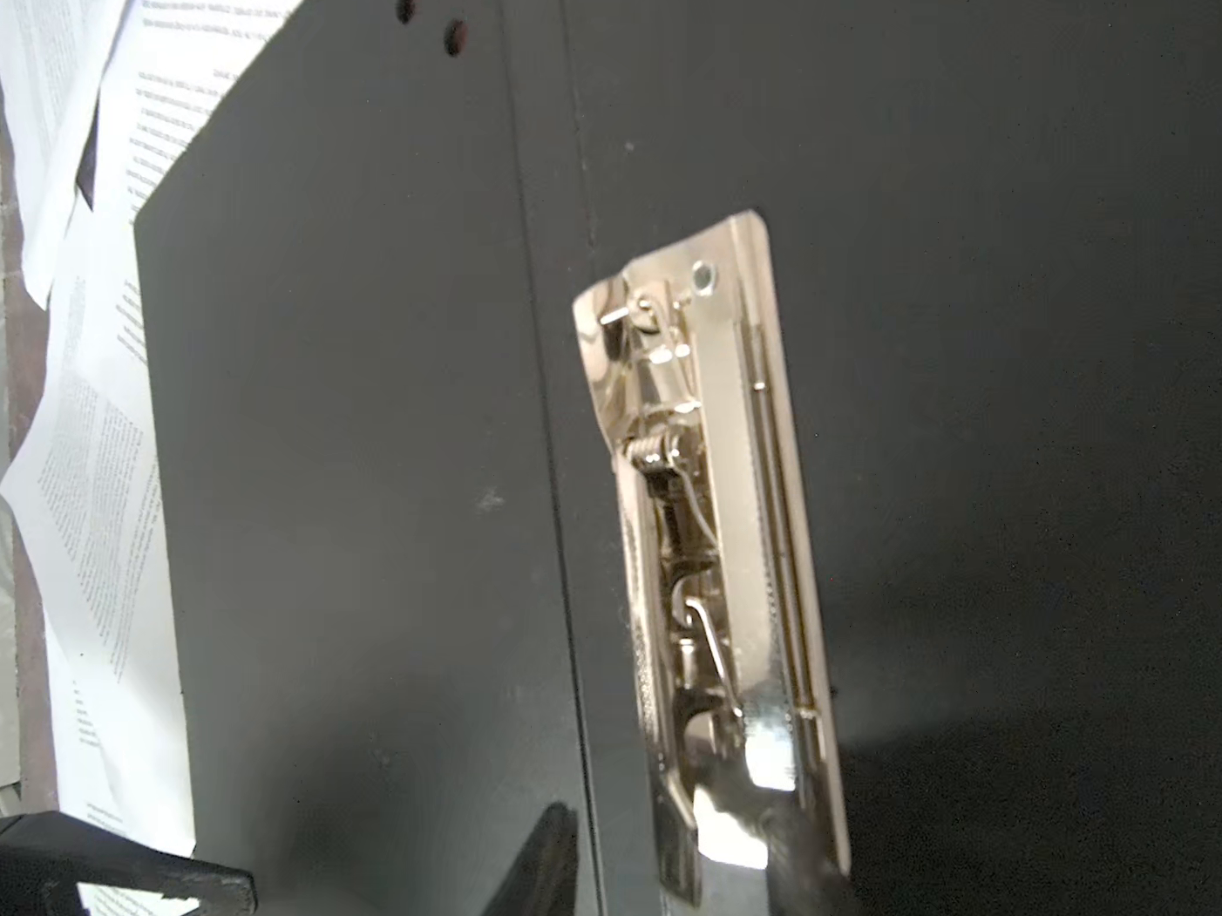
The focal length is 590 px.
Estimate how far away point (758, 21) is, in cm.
9.3
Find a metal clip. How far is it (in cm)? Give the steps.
Position in the image: (678, 325)
Edges: (626, 570), (808, 545)
Span in the image = √((808 - 626)² + (570 - 545)²) = 184 px
Real span ≈ 3.1 cm
Distance from the camera = focal length · real span / span in the image = 590 · 3.1 / 184 = 9.9 cm
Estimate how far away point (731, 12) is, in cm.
9.5
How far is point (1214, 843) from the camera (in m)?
0.067
